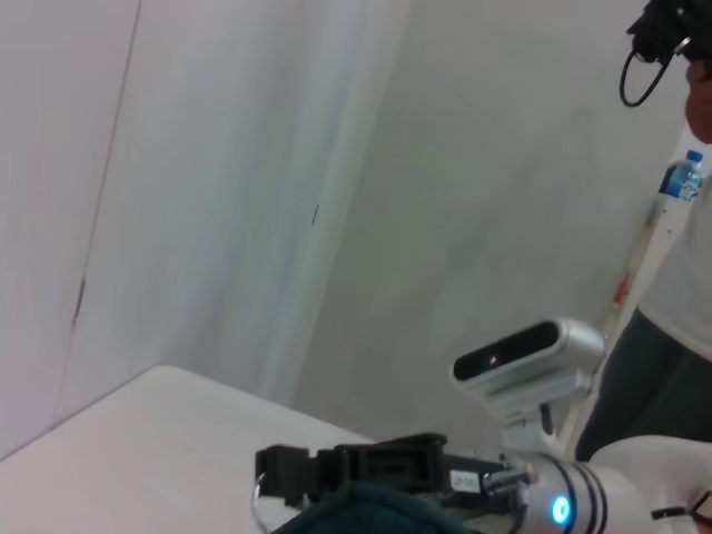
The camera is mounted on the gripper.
Depth estimate for the spot at (260, 344), please. Tell me briefly.
Depth: 1.27 meters.
Say the depth of the spot at (419, 339). Answer in a sentence.
The spot at (419, 339) sits about 1.69 meters away.
What is the depth value of the spot at (610, 255)? Tell me briefly.
Estimated at 1.59 meters.
As seen in the photo, which lies farther from the camera: the spot at (226, 442) or the spot at (467, 267)? Answer in a sentence.
I think the spot at (467, 267).
For the log: distance between the spot at (653, 194) and the spot at (502, 65)? Answer in a sentence.
I get 0.45 meters.
how far between the spot at (610, 255) and the spot at (226, 442)
Tell me briefly.
Around 1.17 meters, point to point.
